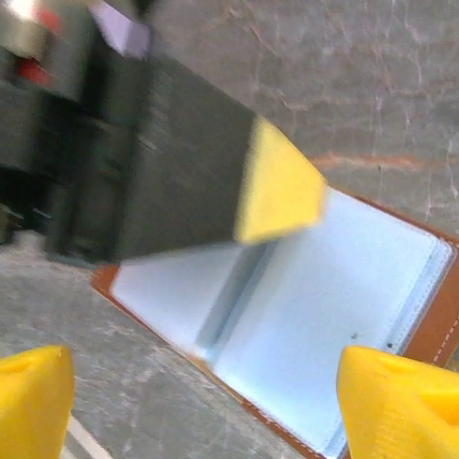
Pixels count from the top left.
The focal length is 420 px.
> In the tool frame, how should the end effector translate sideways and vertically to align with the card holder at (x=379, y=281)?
7 cm to the right, then 3 cm down
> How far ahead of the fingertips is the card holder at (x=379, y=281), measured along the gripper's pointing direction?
7 cm
